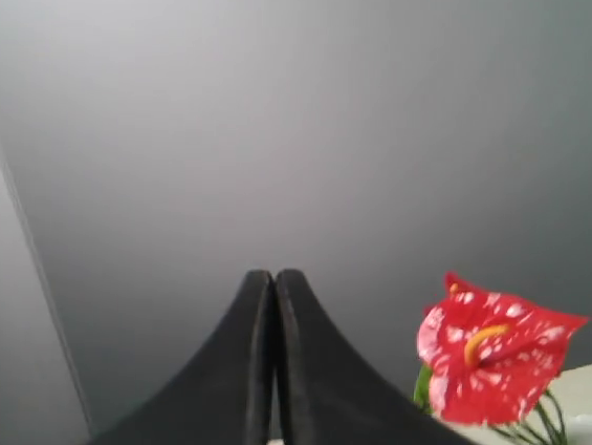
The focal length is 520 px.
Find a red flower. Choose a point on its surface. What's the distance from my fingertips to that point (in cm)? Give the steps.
Where the fingertips would meet: pixel (274, 311), depth: about 12.0 cm
Red flower: pixel (494, 347), depth: about 35.7 cm
Forward = object depth - fingertip depth = 35.7 - 12.0 = 23.7 cm
Right of the fingertips: about 15.4 cm
Down from the fingertips: about 8.8 cm
Distance = sqrt(forward^2 + right^2 + down^2) = sqrt(23.7^2 + 15.4^2 + 8.8^2) = 29.6 cm
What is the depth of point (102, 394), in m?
1.021
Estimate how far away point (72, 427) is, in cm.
102.6
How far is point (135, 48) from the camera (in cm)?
90.2
